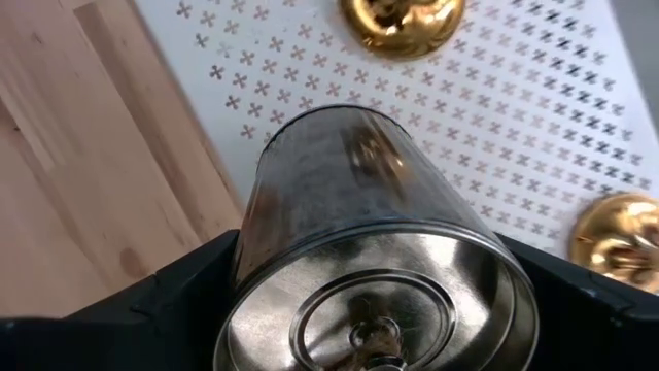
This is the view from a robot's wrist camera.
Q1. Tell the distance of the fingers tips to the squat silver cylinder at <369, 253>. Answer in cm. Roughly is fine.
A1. Approximately 4 centimeters.

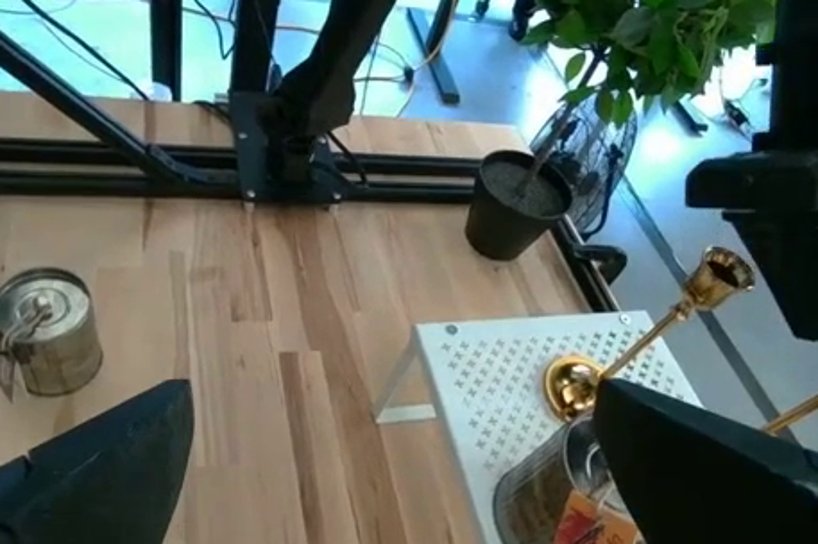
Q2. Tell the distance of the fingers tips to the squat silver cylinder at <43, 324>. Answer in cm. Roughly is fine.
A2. Approximately 44 centimeters.

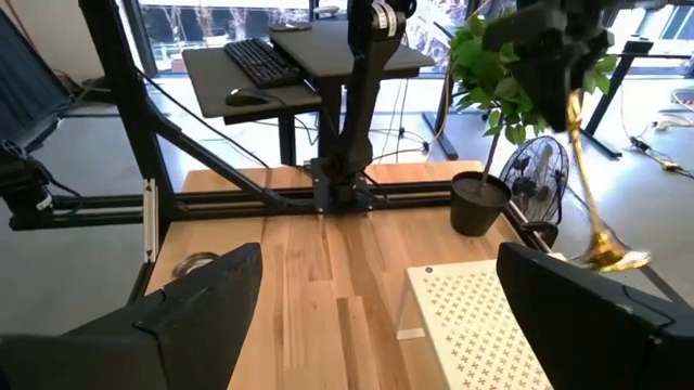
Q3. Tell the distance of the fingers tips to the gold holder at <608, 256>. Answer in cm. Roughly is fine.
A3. Approximately 29 centimeters.

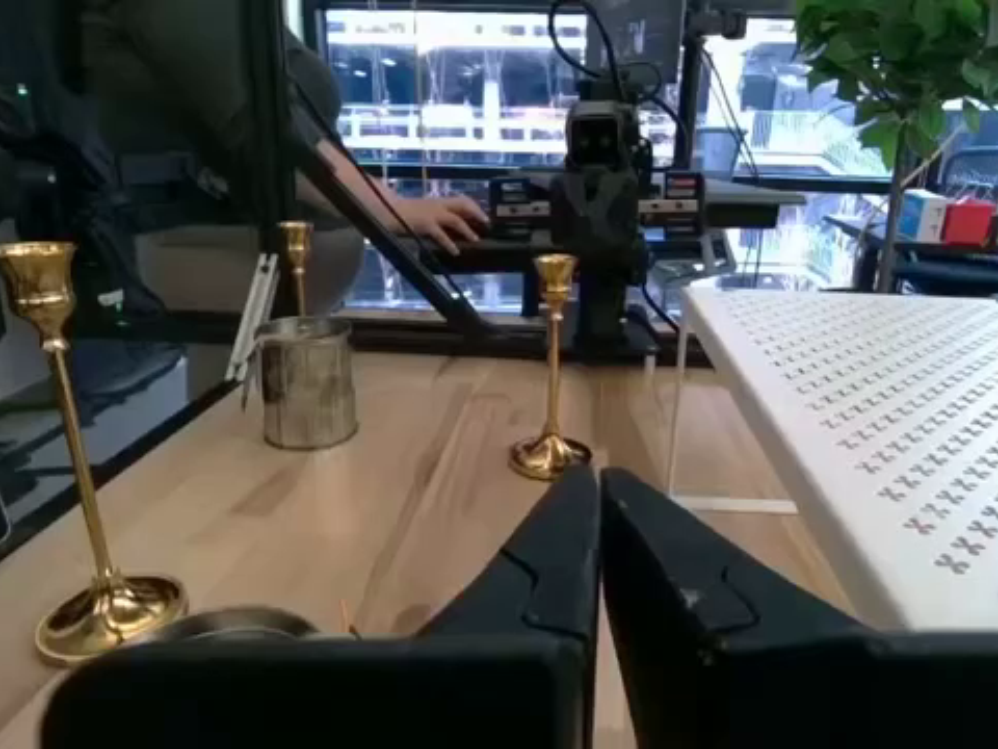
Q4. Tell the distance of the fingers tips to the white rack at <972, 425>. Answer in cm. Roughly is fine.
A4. Approximately 19 centimeters.

